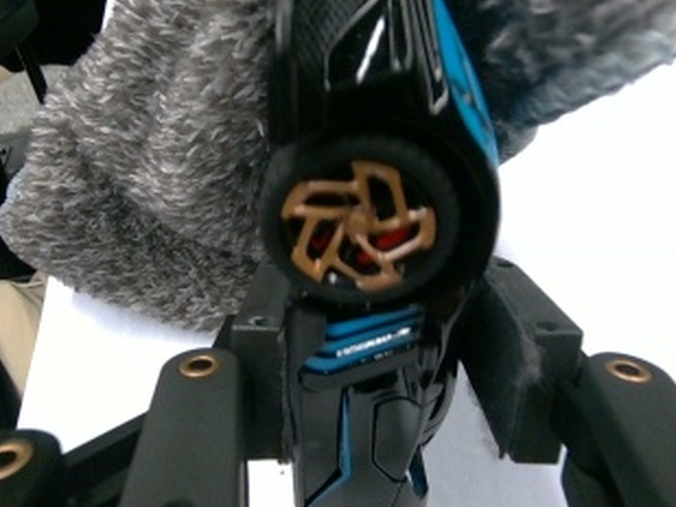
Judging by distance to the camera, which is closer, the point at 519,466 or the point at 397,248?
the point at 397,248

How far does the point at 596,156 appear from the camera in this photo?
24.1cm

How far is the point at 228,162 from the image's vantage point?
14.3cm

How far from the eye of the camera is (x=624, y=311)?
0.19m

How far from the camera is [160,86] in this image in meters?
0.14

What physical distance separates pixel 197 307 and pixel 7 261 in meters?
0.40

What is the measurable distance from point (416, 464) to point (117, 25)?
0.466 ft

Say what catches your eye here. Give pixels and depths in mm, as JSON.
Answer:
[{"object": "cloth", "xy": [145, 186], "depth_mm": 152}]

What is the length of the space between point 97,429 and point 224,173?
0.10m

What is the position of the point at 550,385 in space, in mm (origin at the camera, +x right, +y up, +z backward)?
(32, -20, -72)

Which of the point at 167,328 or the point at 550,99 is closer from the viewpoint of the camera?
the point at 550,99

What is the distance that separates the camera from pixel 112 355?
0.597ft

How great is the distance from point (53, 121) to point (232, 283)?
0.08 meters

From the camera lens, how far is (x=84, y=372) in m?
0.18

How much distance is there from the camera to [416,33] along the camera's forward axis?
61 mm

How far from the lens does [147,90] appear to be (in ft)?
0.46

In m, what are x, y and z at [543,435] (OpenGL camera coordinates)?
(0.033, -0.029, -0.075)

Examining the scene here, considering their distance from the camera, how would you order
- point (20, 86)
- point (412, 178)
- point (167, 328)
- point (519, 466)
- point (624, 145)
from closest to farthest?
point (412, 178) < point (519, 466) < point (167, 328) < point (624, 145) < point (20, 86)
